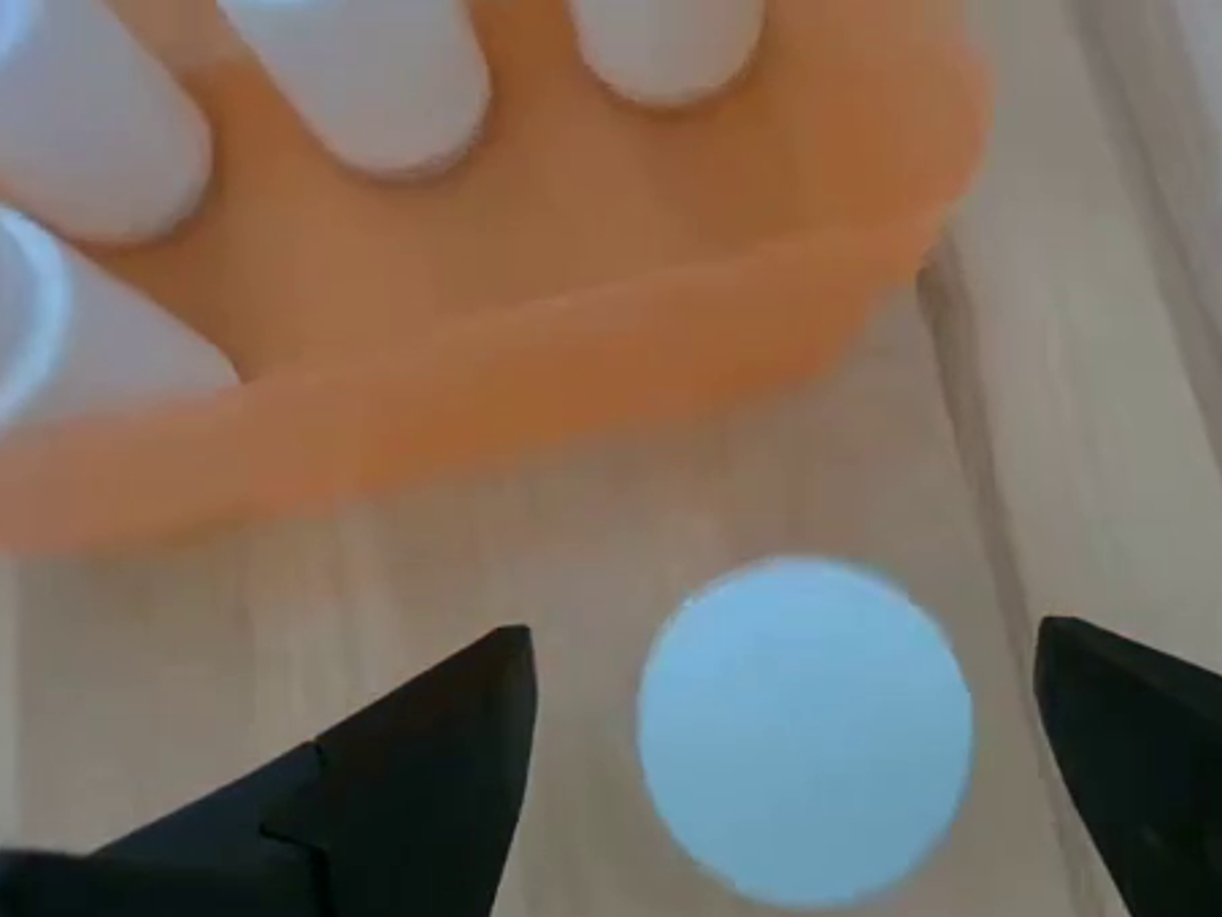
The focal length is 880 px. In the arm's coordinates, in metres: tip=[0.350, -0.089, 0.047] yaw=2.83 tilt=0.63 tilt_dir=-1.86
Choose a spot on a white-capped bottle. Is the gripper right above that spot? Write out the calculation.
White-capped bottle: pixel (666, 50)
Where the gripper would land: (780, 648)
Error right in the picture ≈ -0.017 m
Error up in the picture ≈ 0.119 m
Picture right, in the arm's axes = (cos(yaw), sin(yaw)) = (cos(2.83), sin(2.83)) = (-0.952, 0.307)
Picture up, in the arm's axes = (-sin(yaw), cos(yaw)) = (-0.307, -0.952)
Move = error right · picture right + error up · picture up = -0.017 · (-0.952, 0.307) + 0.119 · (-0.307, -0.952) = (-0.020, -0.119) m
Goal = tip + move = (0.350, -0.089) + (-0.020, -0.119) = (0.330, -0.208) m
Length of the move = √((-0.020)² + (-0.119)²) = 0.121 m
Lined up (within 0.02 m)? 0.121 ≥ 0.02, so no
